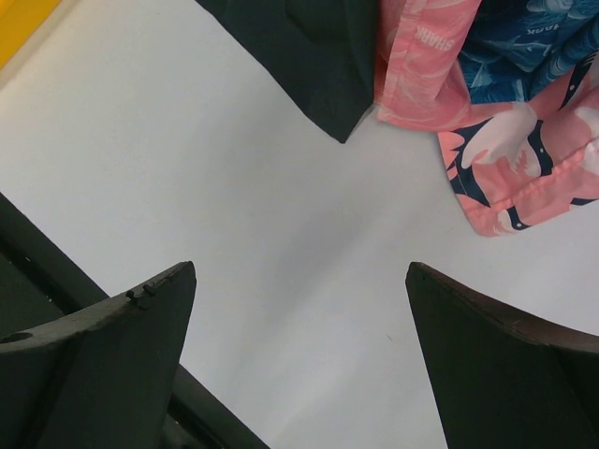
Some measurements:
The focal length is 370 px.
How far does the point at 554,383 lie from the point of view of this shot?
Roughly 62 millimetres
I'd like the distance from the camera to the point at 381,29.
Roughly 271 millimetres
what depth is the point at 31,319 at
Roughly 365 millimetres
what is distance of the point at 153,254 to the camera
Roughly 374 millimetres
